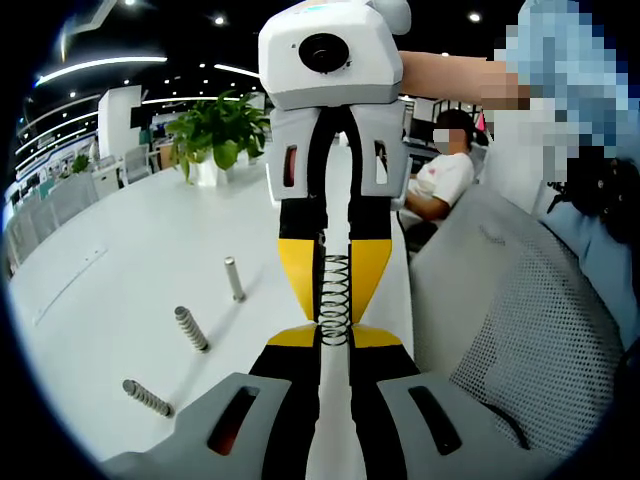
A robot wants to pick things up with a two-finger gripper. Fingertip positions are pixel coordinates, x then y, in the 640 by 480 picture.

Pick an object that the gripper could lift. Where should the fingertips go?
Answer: [[180, 344], [207, 320]]

